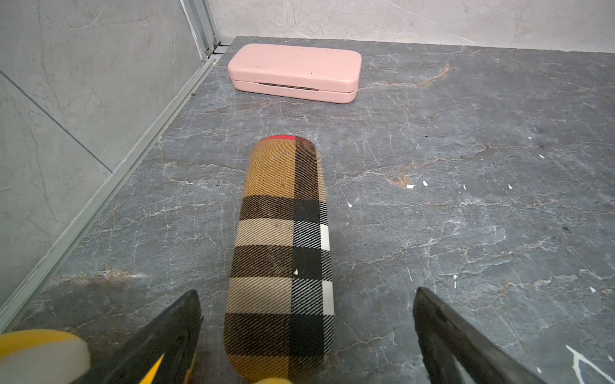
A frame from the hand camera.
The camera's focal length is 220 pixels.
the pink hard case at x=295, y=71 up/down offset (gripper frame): 84 mm up
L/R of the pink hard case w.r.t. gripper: left
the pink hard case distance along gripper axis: 215 mm
